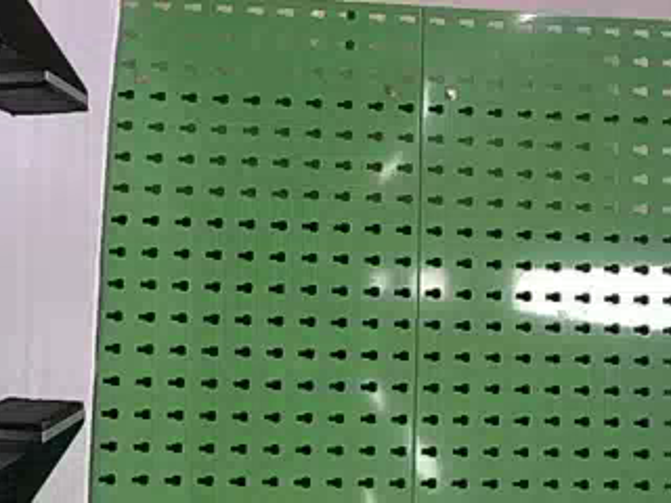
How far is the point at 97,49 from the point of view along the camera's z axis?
63.6 centimetres

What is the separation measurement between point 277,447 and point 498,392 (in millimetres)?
327

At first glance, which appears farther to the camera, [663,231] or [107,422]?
[663,231]

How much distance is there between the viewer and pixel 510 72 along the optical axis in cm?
72.1

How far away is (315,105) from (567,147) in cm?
38.8

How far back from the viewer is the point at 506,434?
26.44 inches

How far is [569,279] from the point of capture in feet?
2.313

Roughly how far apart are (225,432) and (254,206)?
324mm

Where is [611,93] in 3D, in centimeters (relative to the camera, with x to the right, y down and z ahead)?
(42.4, -24.5, 74.0)

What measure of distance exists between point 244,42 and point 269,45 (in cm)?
3.8

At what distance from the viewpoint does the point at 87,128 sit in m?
0.624

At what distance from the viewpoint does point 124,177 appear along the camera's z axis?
62.7 cm

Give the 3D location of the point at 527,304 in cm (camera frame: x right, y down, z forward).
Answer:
(28.0, 7.9, 69.3)

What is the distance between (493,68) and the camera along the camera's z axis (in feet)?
2.354

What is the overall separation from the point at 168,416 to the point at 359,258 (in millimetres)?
350

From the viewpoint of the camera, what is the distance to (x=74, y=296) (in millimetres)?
605

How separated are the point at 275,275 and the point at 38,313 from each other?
337 millimetres

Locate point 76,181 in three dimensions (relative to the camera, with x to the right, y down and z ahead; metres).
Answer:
(-0.372, -0.101, 0.616)

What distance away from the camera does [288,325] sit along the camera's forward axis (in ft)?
2.111
